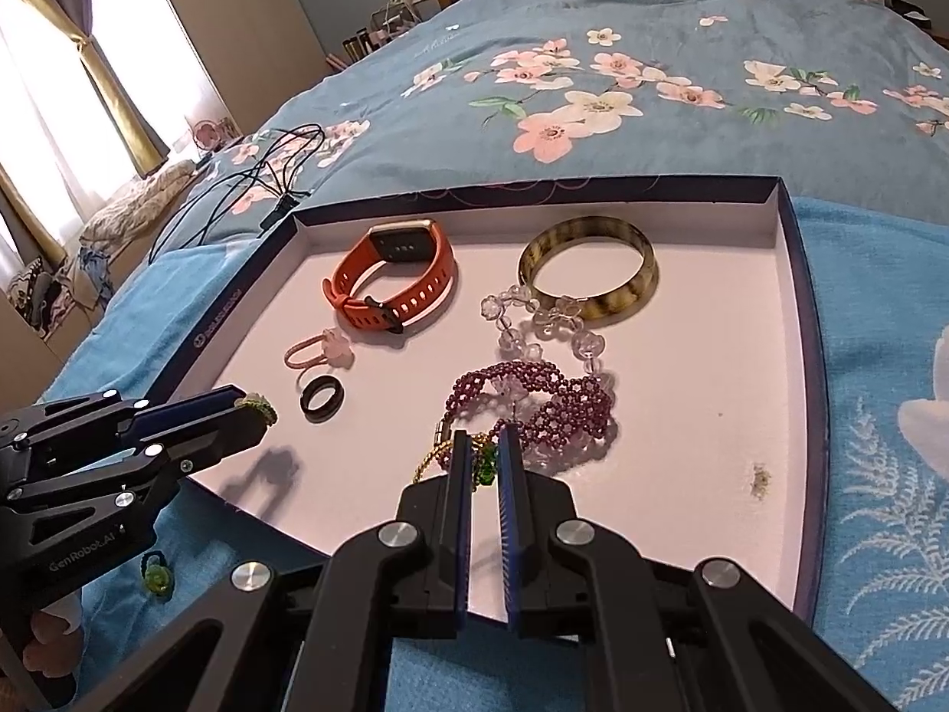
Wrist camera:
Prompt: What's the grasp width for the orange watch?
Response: Roughly 2.6 inches

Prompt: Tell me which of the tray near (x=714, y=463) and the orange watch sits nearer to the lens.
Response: The tray

